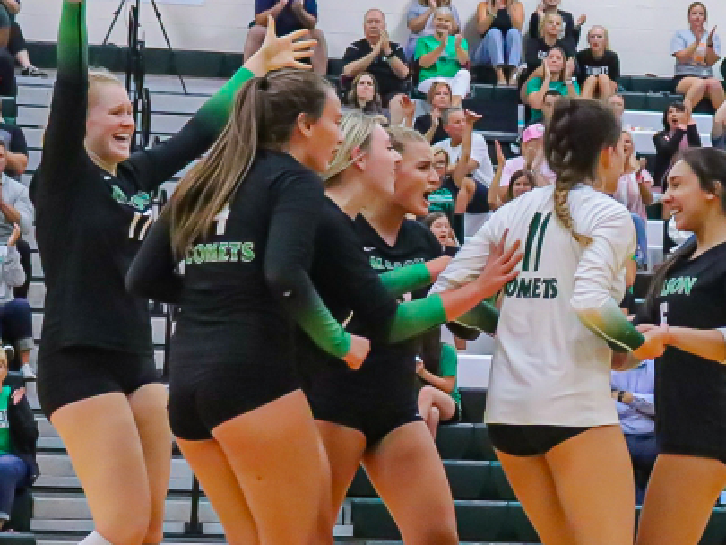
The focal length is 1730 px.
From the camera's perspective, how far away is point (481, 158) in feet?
46.1

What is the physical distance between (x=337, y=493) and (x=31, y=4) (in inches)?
519

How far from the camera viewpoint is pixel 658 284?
5.12m

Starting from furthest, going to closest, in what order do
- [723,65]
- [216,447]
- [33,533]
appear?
1. [723,65]
2. [33,533]
3. [216,447]

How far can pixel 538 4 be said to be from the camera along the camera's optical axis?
18106 mm

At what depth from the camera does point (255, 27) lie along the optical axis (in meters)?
15.7

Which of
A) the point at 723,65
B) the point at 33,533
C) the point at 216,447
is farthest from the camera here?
the point at 723,65

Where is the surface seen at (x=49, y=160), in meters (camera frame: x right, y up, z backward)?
(-0.91, 0.32, -5.07)

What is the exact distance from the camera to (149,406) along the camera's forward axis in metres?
5.10

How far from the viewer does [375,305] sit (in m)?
4.53

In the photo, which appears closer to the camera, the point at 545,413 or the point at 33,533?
the point at 545,413

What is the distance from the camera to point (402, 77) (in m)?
15.5

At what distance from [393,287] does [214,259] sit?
0.55 metres

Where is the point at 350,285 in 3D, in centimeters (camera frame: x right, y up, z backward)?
(-3, -4, -455)

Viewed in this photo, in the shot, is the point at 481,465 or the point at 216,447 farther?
the point at 481,465

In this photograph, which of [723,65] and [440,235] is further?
[723,65]

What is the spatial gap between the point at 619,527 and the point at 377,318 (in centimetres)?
86

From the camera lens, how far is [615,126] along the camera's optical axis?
4.83m

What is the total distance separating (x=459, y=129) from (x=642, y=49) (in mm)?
5209

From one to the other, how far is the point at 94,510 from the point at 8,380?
18.7ft

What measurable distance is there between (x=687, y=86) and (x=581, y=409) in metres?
12.5

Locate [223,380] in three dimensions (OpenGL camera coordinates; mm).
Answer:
(-349, -271, -4322)

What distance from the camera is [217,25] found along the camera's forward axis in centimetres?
1772
